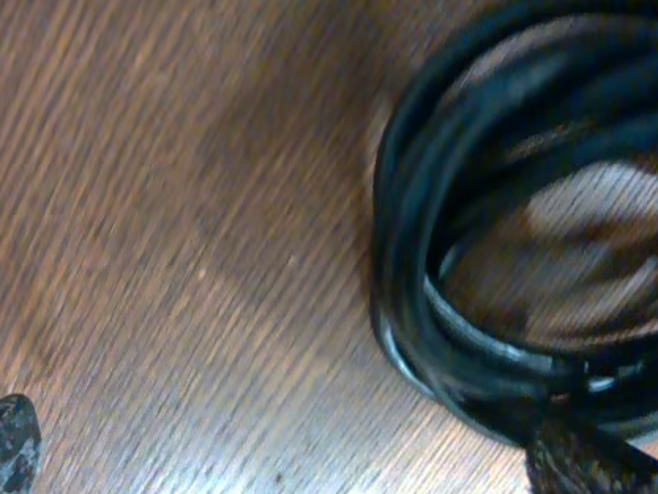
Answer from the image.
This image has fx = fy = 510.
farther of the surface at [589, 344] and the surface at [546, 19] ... the surface at [589, 344]
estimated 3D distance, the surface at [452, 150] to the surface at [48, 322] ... 86 mm
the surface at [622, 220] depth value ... 113 mm
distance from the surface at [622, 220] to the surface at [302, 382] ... 77 mm
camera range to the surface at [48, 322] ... 100 mm
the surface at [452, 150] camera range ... 94 mm
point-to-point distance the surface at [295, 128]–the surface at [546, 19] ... 50 mm
